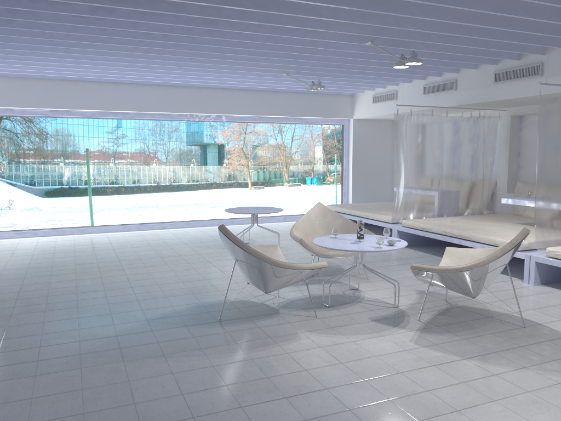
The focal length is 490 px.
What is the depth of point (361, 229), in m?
4.269
